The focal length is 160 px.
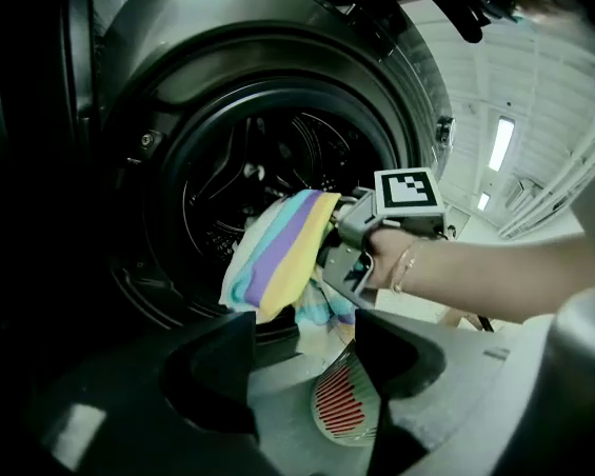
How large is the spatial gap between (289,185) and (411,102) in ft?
1.638

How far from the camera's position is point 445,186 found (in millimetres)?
3249

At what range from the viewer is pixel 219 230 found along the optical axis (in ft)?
1.814

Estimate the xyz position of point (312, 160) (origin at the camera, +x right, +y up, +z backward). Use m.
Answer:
(0.055, 0.301, -0.575)

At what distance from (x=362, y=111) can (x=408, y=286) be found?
0.192 metres

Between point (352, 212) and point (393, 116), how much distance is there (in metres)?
0.150

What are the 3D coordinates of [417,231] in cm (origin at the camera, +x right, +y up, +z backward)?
(11.8, 0.6, -13.3)

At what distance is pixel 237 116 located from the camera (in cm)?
10.8

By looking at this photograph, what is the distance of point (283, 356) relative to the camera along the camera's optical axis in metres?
0.433

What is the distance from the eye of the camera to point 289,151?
0.523 meters

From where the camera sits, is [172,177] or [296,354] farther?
[296,354]

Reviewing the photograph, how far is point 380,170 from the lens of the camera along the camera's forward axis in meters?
0.205

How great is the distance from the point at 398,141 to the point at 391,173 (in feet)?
0.277

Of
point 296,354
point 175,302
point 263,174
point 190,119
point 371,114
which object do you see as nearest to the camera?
point 190,119

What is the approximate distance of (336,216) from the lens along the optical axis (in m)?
0.181

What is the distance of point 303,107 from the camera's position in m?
0.124

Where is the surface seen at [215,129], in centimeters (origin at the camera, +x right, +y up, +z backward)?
(-6.8, 8.9, -10.7)

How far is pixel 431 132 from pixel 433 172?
0.284 ft

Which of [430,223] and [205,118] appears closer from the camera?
[205,118]

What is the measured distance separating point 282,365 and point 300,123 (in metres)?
0.810

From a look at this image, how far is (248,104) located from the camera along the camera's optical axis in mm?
105

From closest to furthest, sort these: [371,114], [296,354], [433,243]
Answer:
[433,243] < [371,114] < [296,354]
